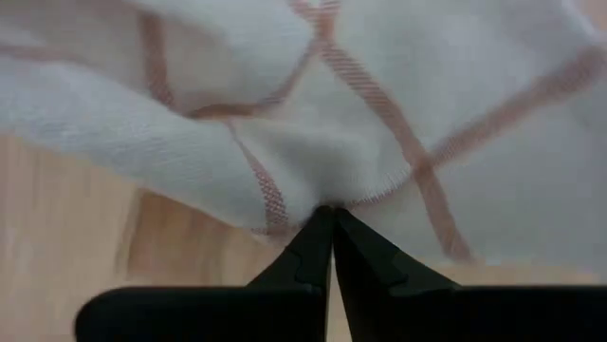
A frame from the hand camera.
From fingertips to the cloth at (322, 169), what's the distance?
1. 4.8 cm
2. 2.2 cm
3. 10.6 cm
2. 2.2 cm
